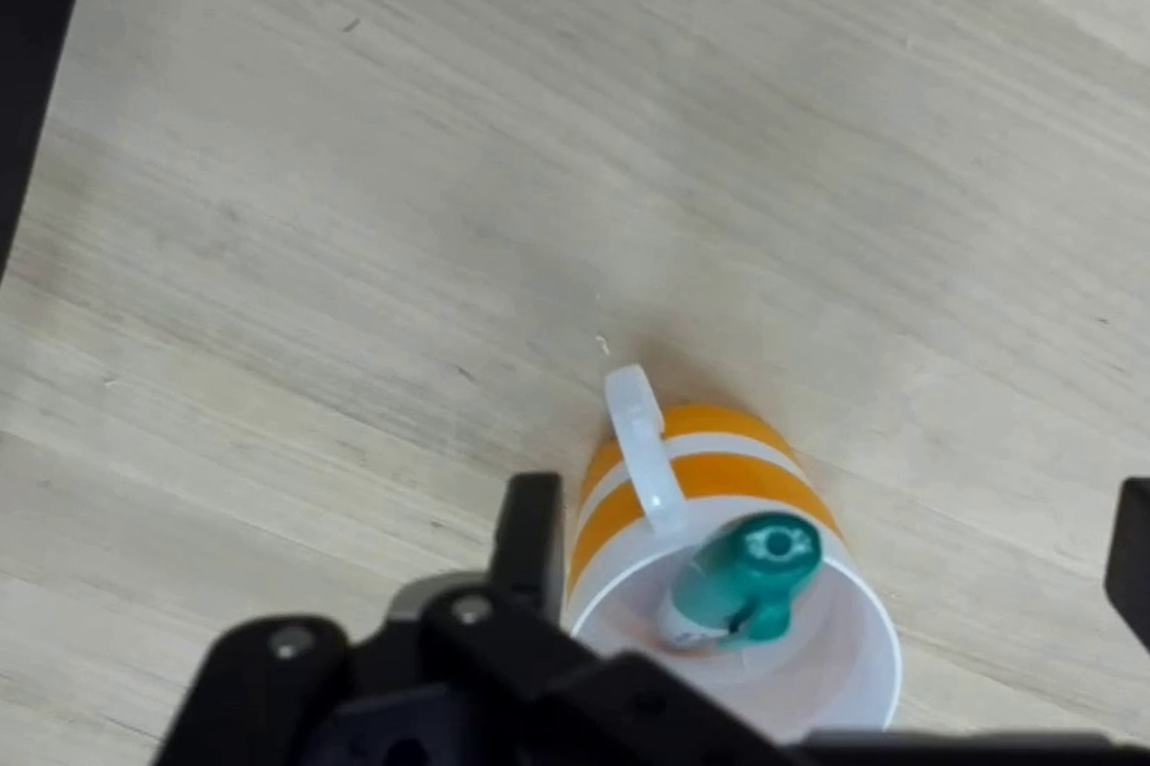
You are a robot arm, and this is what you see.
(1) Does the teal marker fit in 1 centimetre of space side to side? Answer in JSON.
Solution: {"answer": false}
